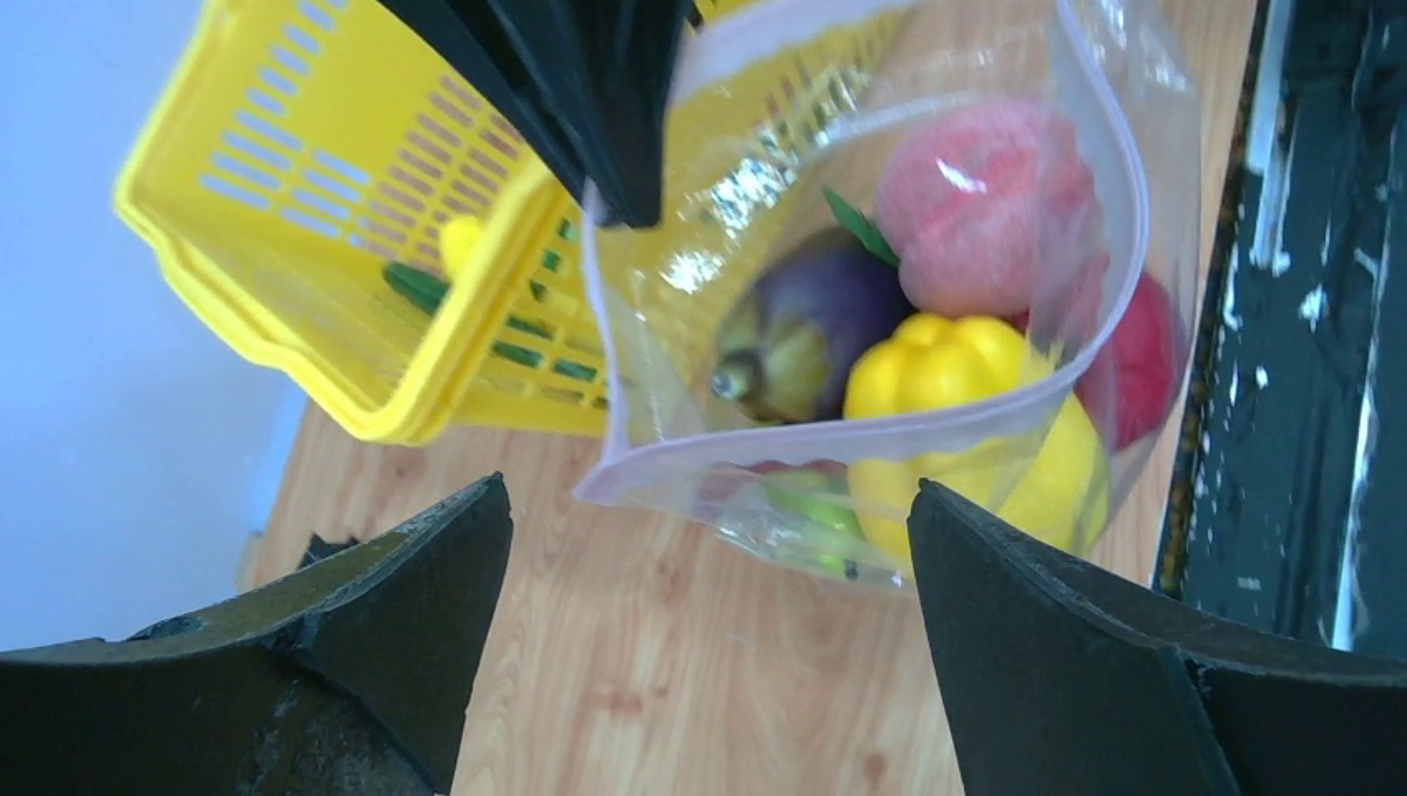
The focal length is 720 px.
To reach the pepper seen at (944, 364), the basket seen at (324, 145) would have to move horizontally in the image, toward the right.
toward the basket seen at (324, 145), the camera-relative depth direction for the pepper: farther
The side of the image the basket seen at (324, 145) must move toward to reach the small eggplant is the right.
